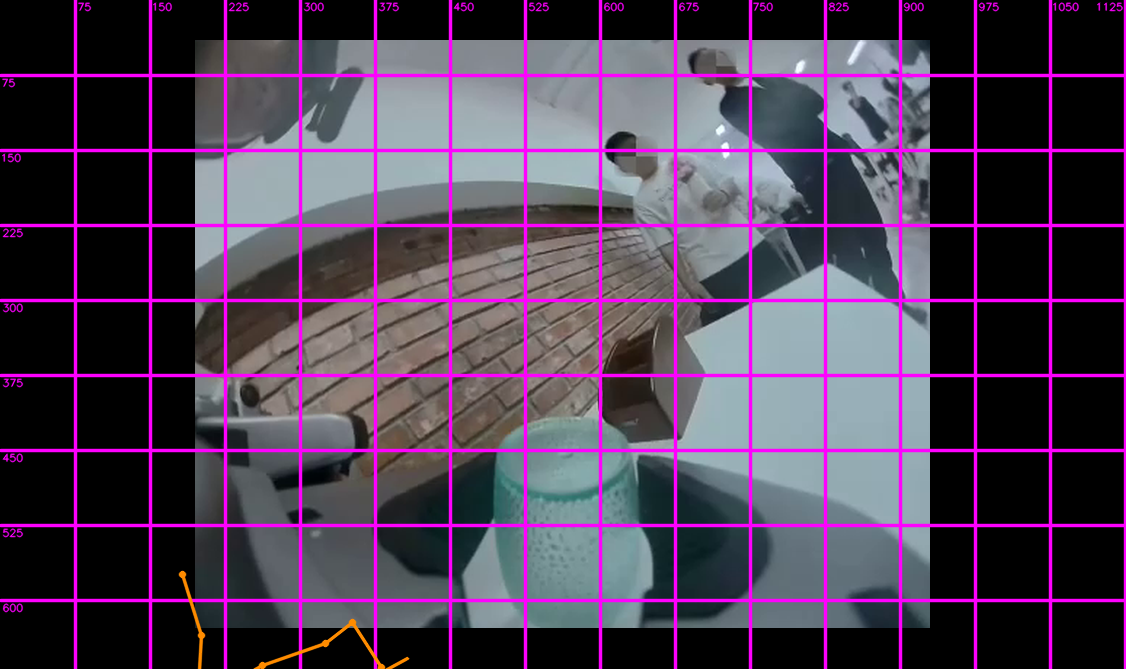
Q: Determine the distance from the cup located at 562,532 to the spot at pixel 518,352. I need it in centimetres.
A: roughly 47.4 cm
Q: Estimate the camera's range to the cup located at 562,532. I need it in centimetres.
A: roughly 6.2 cm
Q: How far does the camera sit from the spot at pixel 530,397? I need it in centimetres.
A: roughly 48.7 cm
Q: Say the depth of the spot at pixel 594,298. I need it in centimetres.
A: roughly 75.6 cm
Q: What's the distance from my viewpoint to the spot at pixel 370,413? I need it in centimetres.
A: roughly 31.1 cm
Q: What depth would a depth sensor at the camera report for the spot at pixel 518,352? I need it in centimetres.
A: roughly 52.4 cm
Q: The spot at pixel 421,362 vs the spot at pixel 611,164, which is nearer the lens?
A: the spot at pixel 421,362
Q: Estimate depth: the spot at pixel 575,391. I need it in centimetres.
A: roughly 55.3 cm
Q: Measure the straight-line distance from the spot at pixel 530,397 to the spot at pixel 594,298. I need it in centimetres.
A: roughly 42.4 cm
